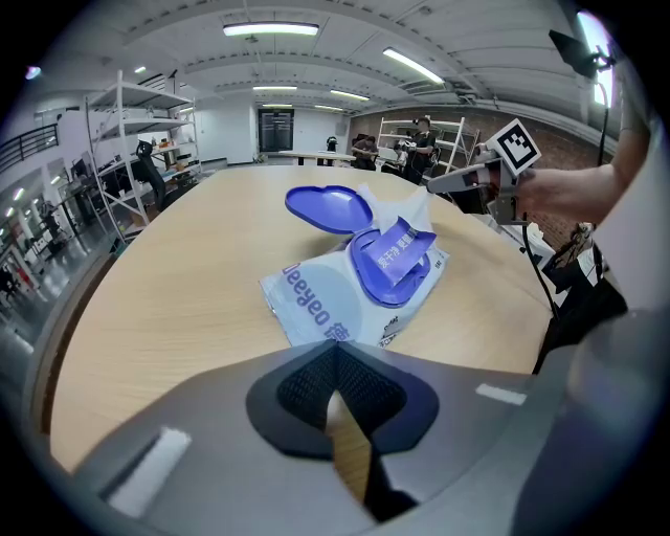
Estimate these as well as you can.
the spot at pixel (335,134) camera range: 5.0 m
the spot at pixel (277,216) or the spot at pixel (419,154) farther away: the spot at pixel (419,154)
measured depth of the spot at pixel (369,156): 3.0 m
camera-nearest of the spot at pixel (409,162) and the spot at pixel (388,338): the spot at pixel (388,338)
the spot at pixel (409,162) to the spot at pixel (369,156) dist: 1.1 m
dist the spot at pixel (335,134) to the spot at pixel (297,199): 6.9 m
